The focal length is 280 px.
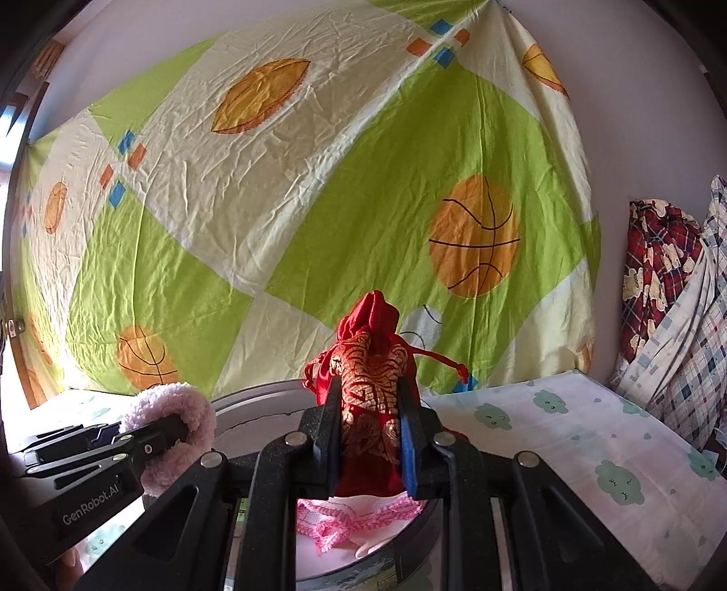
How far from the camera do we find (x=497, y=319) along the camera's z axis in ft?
1.21

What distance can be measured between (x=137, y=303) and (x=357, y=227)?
0.37 m

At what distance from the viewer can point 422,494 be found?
0.07 metres

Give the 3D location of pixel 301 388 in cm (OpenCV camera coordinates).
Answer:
(-8.4, 9.7, 34.3)

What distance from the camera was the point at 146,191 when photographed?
0.30 m

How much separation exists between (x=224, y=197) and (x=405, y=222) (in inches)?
9.72

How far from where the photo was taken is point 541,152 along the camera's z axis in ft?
0.98

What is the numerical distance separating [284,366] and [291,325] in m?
0.07

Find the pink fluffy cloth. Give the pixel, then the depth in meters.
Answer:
(181, 400), 0.137 meters

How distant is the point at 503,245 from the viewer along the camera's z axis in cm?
34.7

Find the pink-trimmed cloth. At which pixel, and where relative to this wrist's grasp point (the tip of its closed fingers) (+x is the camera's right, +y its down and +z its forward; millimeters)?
[360,515], offset (-5, 86, 7)

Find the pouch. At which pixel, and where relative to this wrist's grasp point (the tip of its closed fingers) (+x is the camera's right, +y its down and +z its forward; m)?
(370, 359), offset (0.001, -0.015, -0.002)

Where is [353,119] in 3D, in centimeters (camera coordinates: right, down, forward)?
(-1.8, -25.4, 30.3)

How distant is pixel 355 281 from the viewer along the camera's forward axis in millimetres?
370

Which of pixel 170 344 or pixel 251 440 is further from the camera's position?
pixel 170 344

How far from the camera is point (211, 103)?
282 millimetres

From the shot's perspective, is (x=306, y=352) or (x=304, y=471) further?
(x=306, y=352)

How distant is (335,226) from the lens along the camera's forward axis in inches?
13.54

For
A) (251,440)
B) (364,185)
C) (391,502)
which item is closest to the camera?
(391,502)

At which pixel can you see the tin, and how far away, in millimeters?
[253,395], 319 millimeters

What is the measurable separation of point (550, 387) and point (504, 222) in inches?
9.96
